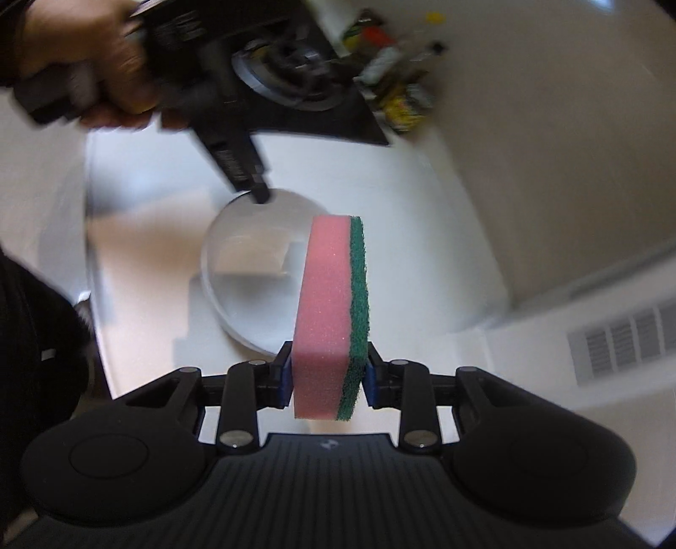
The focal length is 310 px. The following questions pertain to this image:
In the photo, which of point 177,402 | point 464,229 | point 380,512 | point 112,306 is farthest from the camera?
point 464,229

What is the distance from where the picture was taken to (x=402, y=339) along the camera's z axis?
1.320 ft

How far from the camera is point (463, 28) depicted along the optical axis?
1.359ft

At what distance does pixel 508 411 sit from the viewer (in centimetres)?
6.1

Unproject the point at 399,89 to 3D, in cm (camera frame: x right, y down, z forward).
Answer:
(11.6, -34.3, 49.8)

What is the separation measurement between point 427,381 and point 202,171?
33.0 cm

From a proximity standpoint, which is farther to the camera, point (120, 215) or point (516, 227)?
point (516, 227)

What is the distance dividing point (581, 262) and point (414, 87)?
1.329 feet

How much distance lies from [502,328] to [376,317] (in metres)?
0.165

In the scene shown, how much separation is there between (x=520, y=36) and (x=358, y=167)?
37.5cm

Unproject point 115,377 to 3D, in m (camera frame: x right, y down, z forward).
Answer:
(-0.193, 0.089, 0.218)

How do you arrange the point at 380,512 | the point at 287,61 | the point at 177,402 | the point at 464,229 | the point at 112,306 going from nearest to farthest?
the point at 380,512
the point at 177,402
the point at 112,306
the point at 287,61
the point at 464,229

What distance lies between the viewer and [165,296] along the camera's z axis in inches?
10.46

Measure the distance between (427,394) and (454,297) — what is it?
441 mm

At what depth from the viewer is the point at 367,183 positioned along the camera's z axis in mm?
467

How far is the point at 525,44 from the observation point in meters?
0.337

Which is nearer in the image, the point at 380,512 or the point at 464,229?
the point at 380,512

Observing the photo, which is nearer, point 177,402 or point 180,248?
point 177,402

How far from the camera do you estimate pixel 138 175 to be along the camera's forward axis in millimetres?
282

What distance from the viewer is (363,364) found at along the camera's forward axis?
0.112 metres

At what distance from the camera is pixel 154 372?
0.240 m

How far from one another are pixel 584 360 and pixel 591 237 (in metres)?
0.209

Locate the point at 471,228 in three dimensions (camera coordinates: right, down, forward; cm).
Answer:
(24.3, -8.6, 52.4)
